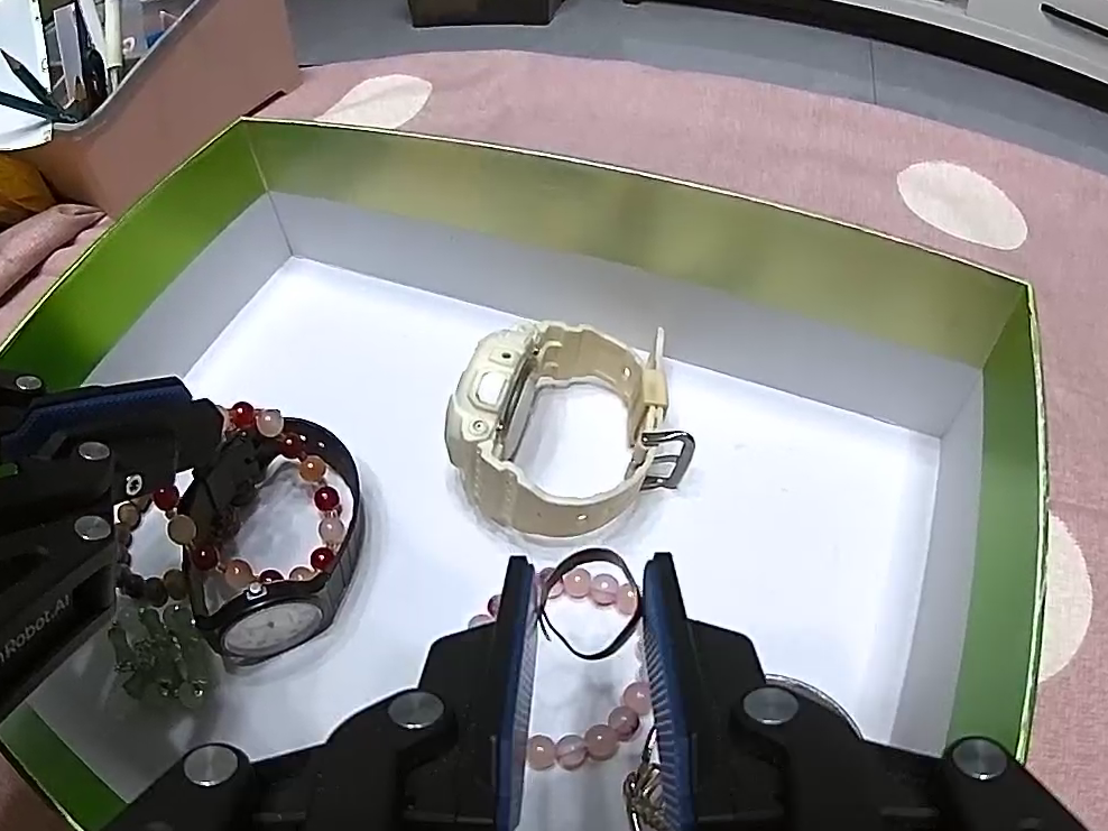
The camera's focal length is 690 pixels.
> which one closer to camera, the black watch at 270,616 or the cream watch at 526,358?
black watch
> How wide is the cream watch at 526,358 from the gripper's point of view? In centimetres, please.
6.4
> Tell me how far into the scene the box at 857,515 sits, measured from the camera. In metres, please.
0.198
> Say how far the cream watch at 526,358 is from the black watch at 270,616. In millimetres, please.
99
